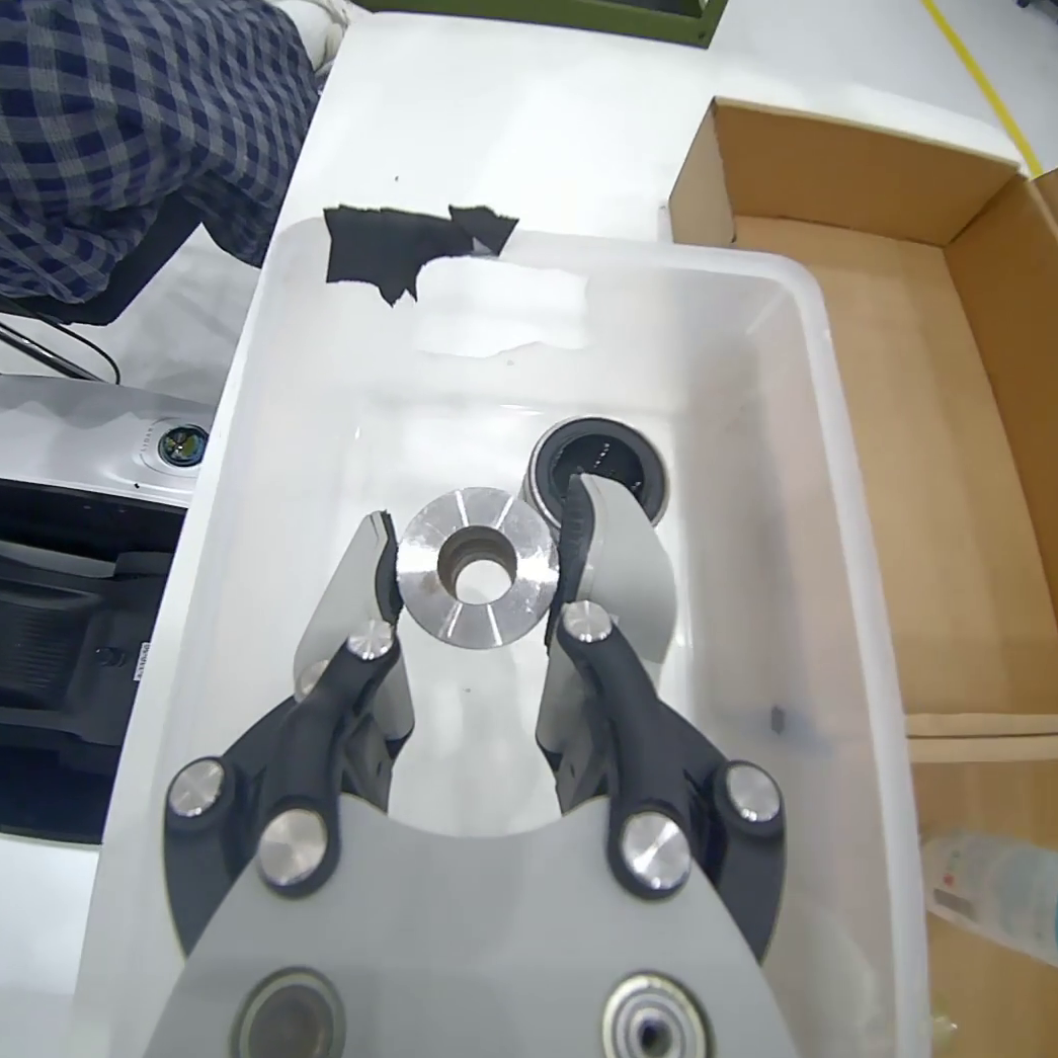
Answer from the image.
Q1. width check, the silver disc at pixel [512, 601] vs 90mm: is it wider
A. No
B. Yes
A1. A

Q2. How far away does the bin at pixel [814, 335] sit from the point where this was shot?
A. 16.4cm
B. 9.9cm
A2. A

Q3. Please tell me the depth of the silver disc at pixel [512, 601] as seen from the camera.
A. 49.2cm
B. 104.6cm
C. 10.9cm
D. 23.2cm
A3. C

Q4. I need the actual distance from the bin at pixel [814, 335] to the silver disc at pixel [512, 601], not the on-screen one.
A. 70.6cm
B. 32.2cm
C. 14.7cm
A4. C

